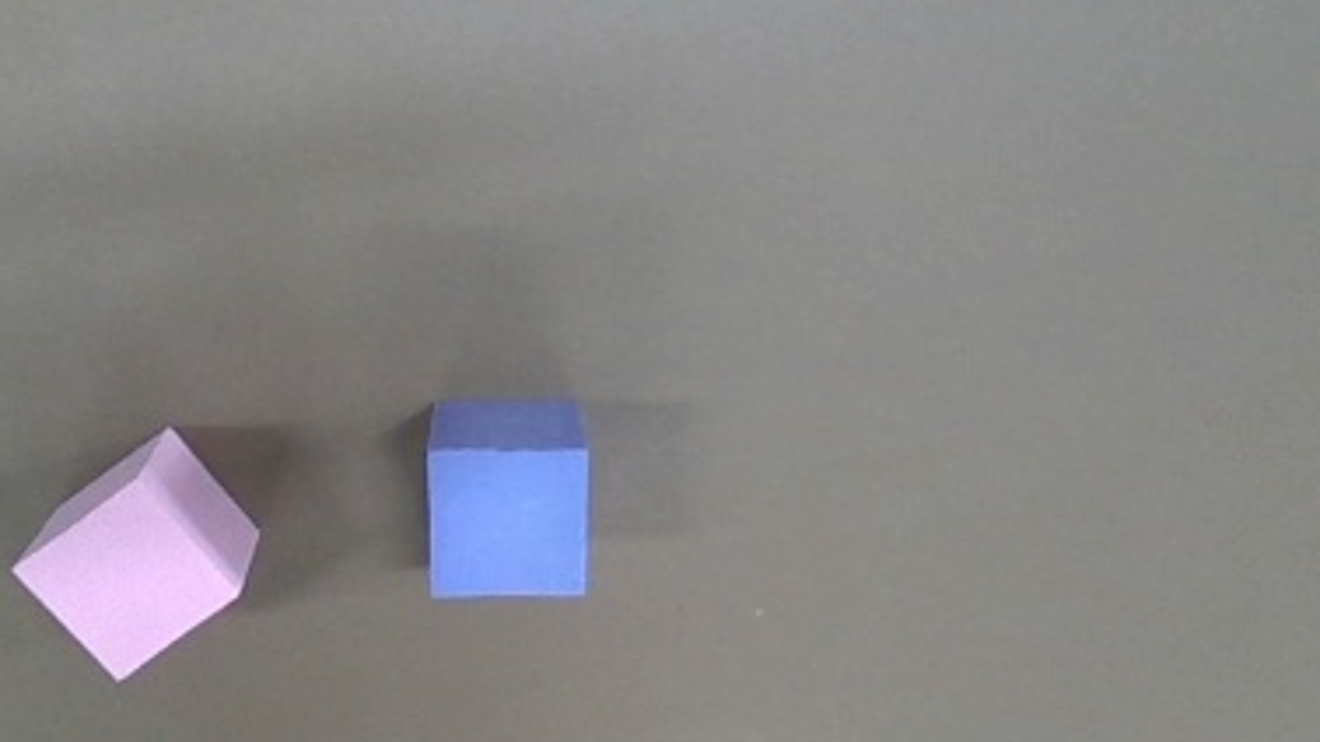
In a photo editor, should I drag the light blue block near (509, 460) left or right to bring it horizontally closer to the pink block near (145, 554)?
left
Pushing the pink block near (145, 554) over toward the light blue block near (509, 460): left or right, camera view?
right
